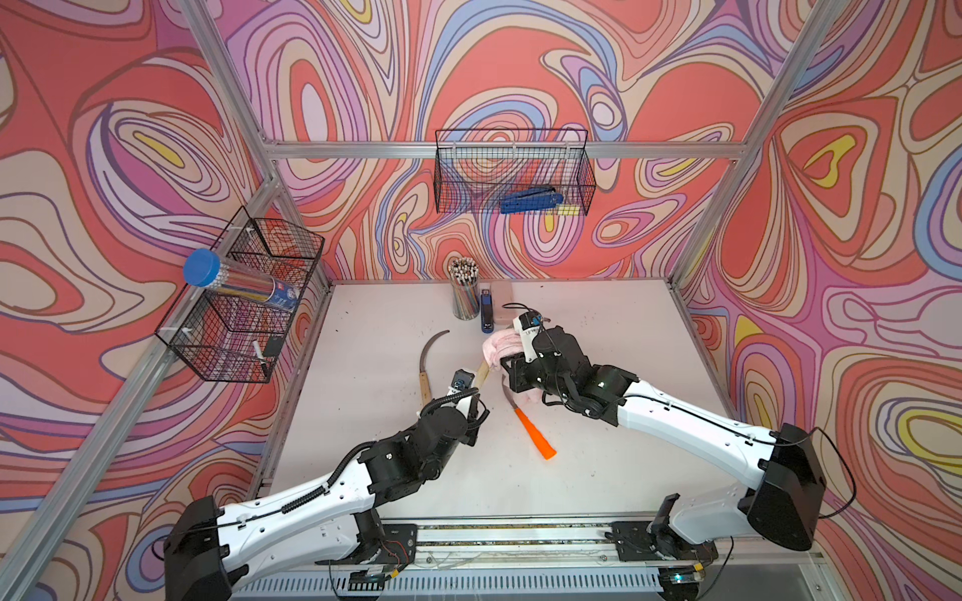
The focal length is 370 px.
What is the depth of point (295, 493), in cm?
48.0
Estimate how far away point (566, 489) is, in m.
0.82
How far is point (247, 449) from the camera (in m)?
0.83
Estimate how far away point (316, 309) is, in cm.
121.1
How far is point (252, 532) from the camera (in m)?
0.44
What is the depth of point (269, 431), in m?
0.96
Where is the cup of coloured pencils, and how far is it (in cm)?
(465, 297), 105.1 cm
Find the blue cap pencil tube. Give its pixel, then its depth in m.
(285, 295), 0.775 m
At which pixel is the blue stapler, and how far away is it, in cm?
(486, 299), 114.0 cm
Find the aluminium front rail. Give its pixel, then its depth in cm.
(405, 543), 74.3 cm
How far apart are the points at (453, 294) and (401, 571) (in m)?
0.67
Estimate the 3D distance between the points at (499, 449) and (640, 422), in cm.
43.7
